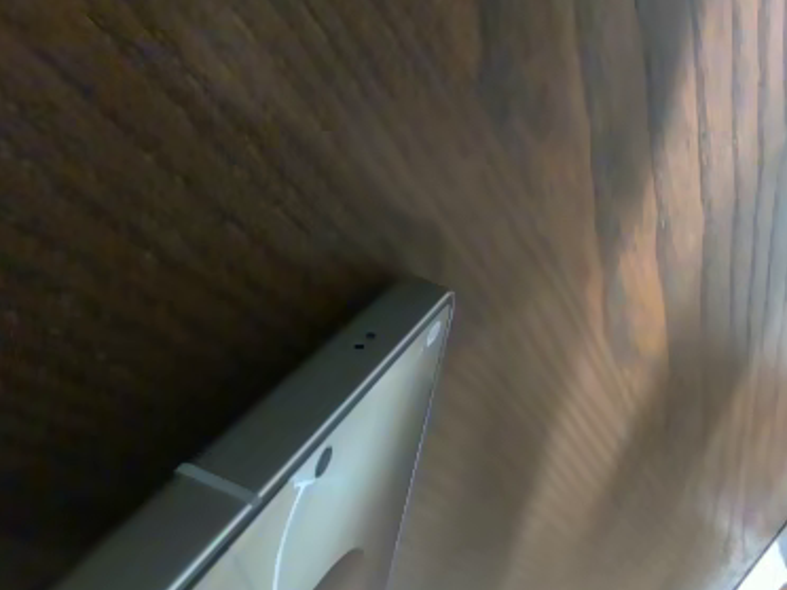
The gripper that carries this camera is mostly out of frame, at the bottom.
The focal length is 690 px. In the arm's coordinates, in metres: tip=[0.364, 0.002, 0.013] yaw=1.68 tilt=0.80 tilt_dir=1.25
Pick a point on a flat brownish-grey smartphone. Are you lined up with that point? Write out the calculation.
Flat brownish-grey smartphone: pixel (303, 544)
Spot straight below the gripper: (344, 444)
Gap right in the picture: about -0.017 m
Gap up in the picture: about 0.014 m (as if seen from straight overhead; perspective puts the point's pixel below the landing spot)
Picture right, in the arm's axes = (cos(yaw), sin(yaw)) = (cos(1.68), sin(1.68)) = (-0.109, 0.994)
Picture up, in the arm's axes = (-sin(yaw), cos(yaw)) = (-0.994, -0.109)
Move = gap right * picture right + gap up * picture up = -0.017 * (-0.109, 0.994) + 0.014 * (-0.994, -0.109) = (-0.012, -0.018) m
Goal = tip + move = (0.364, 0.002) + (-0.012, -0.018) = (0.352, -0.016) m
Distance to move = sqrt((-0.012)^2 + (-0.018)^2) = 0.022 m
Lined up (within 0.02 m)? 0.022 >= 0.02, so no
